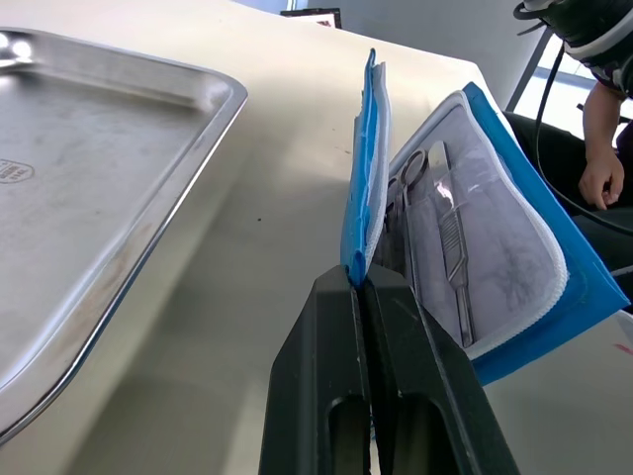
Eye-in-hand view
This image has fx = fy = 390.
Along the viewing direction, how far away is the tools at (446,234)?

5.6 inches.

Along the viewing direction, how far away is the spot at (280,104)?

13.0 inches.

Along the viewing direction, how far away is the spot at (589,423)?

5.7 inches.

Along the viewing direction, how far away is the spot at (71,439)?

4.4 inches.

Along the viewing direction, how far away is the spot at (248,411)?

5.0 inches.

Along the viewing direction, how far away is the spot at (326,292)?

3.0 inches.

